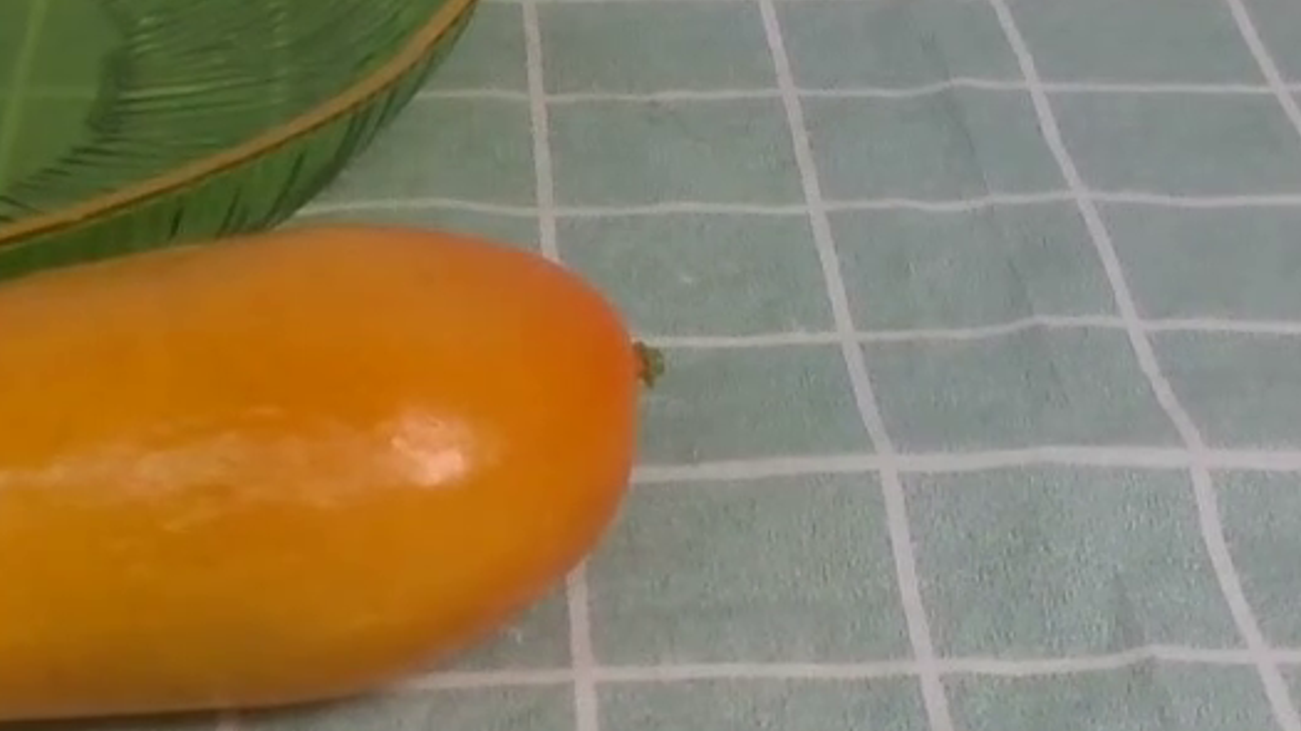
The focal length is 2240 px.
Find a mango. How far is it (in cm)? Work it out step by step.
Position in the image: (159, 481)
Opposite edges: (144, 257), (179, 712)
Span in pixels = √((179 − 144)² + (712 − 257)²) = 456 px
Real span ≈ 5.8 cm
Depth = focal length × real span / span in pixels = 2240 × 5.8 / 456 = 28.5 cm
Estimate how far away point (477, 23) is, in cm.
44.2
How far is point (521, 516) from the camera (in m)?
0.272
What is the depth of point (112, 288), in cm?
28.2
